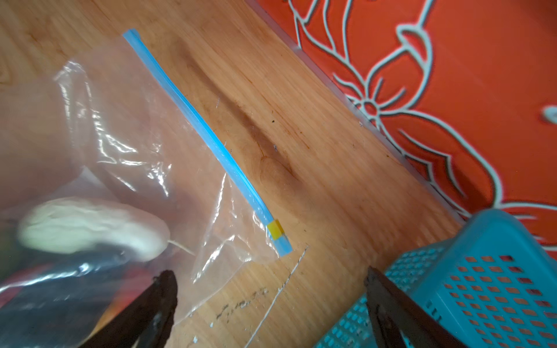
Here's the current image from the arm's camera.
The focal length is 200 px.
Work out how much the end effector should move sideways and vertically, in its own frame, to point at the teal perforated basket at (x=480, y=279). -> 215 millimeters right and 98 millimeters down
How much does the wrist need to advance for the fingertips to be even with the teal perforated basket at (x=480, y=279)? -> 66 millimeters
